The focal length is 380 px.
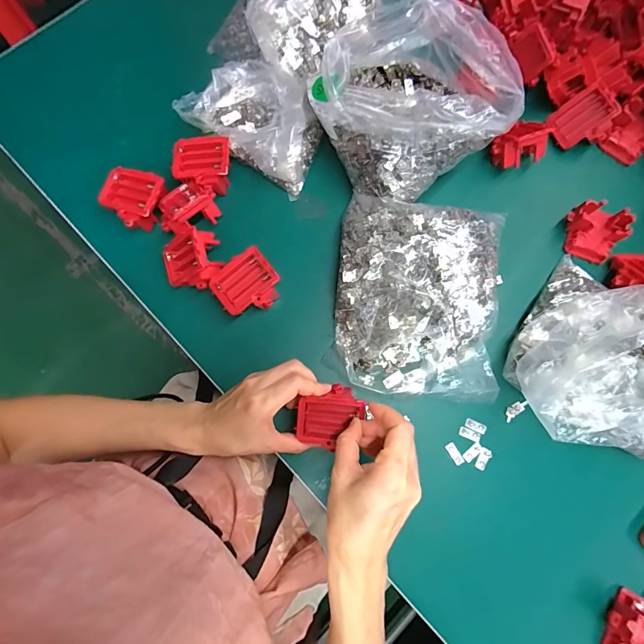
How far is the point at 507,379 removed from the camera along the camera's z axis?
41.0cm

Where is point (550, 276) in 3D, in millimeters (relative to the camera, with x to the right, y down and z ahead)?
(272, -54, 450)

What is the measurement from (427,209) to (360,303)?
12.7cm

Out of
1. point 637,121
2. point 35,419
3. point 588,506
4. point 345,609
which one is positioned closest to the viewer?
point 345,609

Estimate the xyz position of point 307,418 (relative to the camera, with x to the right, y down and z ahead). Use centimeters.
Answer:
(-1.4, 9.6, 37.3)

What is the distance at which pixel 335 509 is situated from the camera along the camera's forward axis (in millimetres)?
302

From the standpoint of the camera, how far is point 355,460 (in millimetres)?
326

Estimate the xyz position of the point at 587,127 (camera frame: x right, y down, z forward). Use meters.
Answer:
(0.329, -0.241, 0.468)

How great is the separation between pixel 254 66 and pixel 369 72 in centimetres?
13.9

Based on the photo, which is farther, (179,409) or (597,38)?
(597,38)

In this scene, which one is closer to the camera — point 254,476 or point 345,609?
point 345,609

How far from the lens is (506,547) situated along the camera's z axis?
0.41 meters

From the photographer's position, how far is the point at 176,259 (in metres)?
0.42

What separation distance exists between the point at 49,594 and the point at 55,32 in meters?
0.65

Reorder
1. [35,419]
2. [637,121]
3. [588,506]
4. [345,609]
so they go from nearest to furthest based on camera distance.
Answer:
[345,609] < [35,419] < [588,506] < [637,121]

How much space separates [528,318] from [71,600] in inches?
18.10

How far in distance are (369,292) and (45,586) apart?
33.8cm

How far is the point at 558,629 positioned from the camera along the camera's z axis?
0.38 metres

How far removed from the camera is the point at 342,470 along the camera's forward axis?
320 millimetres

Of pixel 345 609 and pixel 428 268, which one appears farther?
pixel 428 268

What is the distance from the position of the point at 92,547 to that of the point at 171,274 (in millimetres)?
270

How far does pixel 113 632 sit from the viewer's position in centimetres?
21.4

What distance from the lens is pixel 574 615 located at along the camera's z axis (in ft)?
1.25
